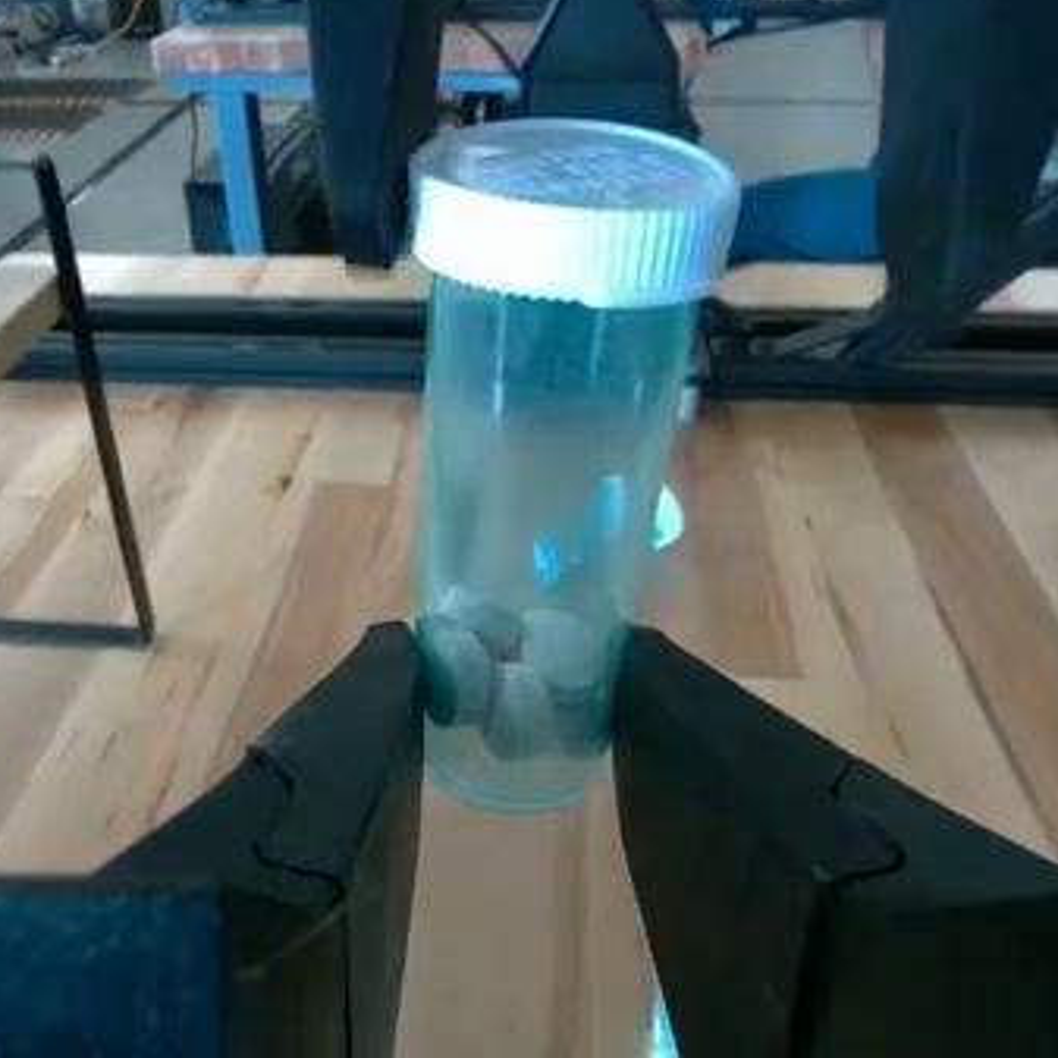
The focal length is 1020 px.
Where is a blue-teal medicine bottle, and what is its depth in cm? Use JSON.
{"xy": [569, 208], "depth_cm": 7.4}
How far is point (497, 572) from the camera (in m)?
0.092
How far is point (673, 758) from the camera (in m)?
0.083
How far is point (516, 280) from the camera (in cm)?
7.8
